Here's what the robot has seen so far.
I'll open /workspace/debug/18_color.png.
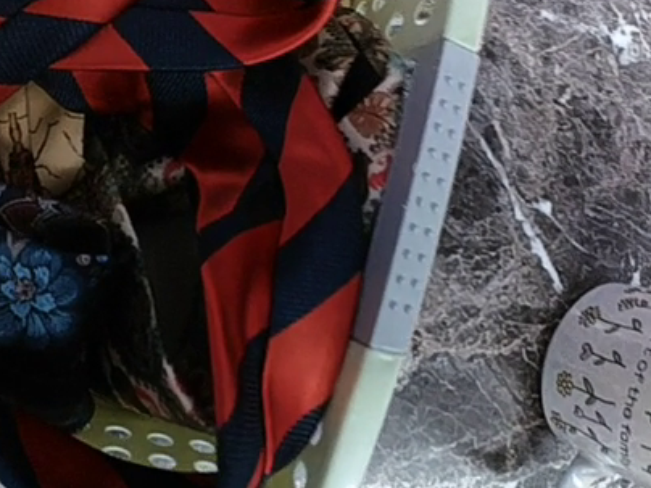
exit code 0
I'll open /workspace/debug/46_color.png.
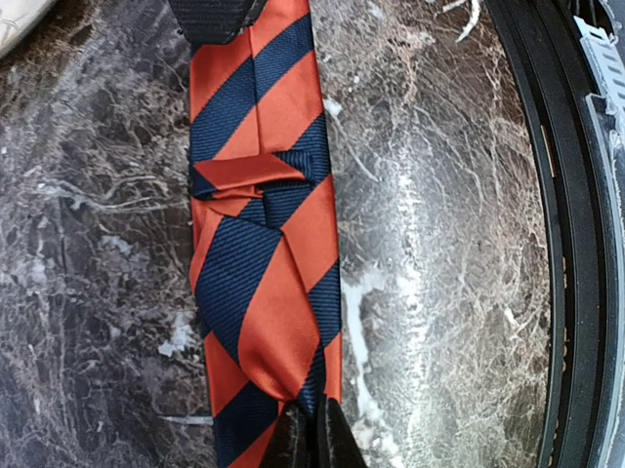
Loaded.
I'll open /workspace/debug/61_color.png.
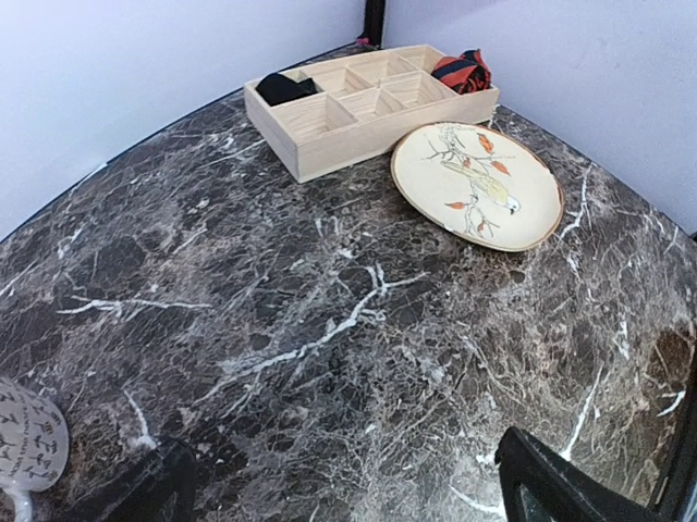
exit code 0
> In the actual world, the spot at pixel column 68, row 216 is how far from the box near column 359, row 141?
36.1 cm
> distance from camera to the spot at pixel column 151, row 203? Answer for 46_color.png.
13.0 cm
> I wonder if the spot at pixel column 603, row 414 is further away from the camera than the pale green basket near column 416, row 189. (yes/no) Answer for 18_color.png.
Yes
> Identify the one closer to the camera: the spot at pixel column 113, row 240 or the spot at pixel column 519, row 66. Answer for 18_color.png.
The spot at pixel column 113, row 240
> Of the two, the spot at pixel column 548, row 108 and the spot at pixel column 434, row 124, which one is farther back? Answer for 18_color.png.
The spot at pixel column 548, row 108
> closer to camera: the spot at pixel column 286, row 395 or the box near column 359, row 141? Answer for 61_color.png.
The spot at pixel column 286, row 395
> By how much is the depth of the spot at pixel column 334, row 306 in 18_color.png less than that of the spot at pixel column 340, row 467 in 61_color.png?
10.7 cm
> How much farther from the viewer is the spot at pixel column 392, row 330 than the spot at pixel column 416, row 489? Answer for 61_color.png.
7.3 cm
